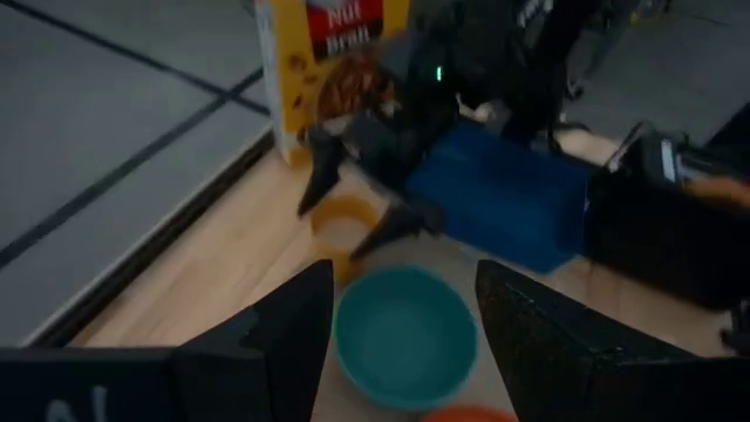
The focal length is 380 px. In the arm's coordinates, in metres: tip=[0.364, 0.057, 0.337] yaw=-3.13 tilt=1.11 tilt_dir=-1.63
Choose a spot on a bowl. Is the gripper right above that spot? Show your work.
Bowl: pixel (403, 334)
Where the gripper would land: below the picture
Error right in the picture ≈ 0.063 m
Error up in the picture ≈ 0.140 m
Picture right, in the arm's axes = (cos(yaw), sin(yaw)) = (cos(-3.13), sin(-3.13)) = (-1.000, -0.012)
Picture up, in the arm's axes = (-sin(yaw), cos(yaw)) = (0.012, -1.000)
Move = error right × picture right + error up × picture up = 0.063 × (-1.000, -0.012) + 0.140 × (0.012, -1.000) = (-0.061, -0.141) m
Goal = tip + move = (0.364, 0.057) + (-0.061, -0.141) = (0.303, -0.084) m
Length of the move = √((-0.061)² + (-0.141)²) = 0.154 m
Lined up (within 0.02 m)? 0.154 ≥ 0.02, so no
